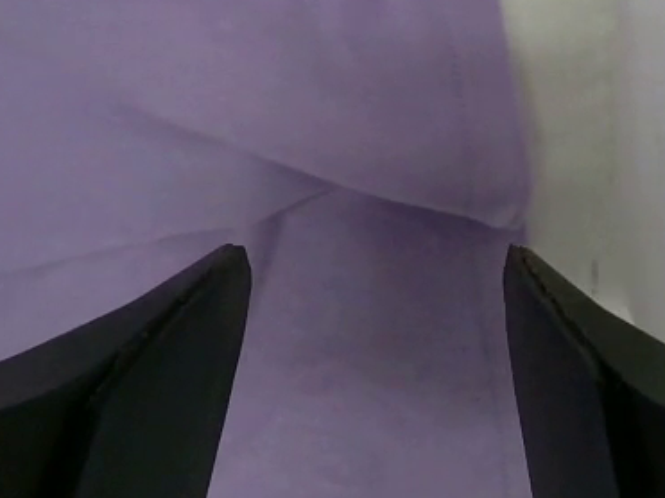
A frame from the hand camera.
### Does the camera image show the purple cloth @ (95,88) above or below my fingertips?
Above.

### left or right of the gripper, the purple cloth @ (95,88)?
Left.

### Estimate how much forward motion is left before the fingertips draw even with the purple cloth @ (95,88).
3.2 in.

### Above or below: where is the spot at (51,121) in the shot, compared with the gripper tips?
Above.

